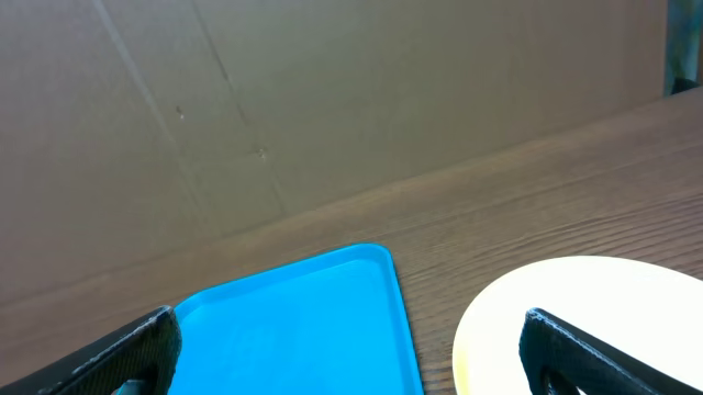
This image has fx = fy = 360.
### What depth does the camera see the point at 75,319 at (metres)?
0.569 metres

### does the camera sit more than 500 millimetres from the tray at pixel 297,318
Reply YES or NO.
NO

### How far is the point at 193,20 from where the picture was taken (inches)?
21.1 inches

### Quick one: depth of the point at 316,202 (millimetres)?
648 millimetres

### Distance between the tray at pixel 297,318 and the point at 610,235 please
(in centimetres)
33.0 centimetres

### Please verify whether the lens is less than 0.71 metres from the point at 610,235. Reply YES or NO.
YES

